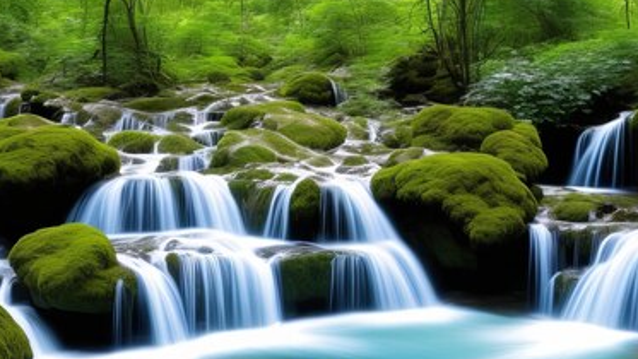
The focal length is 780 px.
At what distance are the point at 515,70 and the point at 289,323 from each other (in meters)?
7.53

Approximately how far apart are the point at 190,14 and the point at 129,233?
12.7 m

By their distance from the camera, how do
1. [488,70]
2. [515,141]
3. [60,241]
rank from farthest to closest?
[488,70], [515,141], [60,241]

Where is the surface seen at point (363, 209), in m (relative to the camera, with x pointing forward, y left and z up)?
(10.09, -0.57, -0.39)

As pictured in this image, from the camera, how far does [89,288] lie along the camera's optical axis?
7.33 metres

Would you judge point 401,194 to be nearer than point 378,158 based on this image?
Yes

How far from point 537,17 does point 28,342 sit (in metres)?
13.1

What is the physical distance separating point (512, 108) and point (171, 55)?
9.39 m

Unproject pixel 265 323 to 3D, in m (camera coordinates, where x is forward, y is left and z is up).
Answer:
(8.41, 0.57, -1.56)

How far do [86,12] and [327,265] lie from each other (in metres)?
12.7

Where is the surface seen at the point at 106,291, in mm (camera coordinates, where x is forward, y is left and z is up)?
(7389, 2026, -1069)

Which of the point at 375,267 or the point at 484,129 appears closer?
the point at 375,267

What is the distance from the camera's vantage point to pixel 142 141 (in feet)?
42.3

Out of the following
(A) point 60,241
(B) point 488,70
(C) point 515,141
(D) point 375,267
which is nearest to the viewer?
(A) point 60,241

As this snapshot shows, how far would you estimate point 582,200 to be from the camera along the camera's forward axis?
397 inches

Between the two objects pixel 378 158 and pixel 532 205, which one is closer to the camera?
pixel 532 205

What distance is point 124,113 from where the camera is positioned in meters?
15.0

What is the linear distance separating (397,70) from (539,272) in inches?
342

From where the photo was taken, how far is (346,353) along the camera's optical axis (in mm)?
7374

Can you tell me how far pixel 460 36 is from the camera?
1506 cm

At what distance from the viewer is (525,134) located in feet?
38.6

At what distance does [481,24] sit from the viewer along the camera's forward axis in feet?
52.7

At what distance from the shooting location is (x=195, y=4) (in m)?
23.3
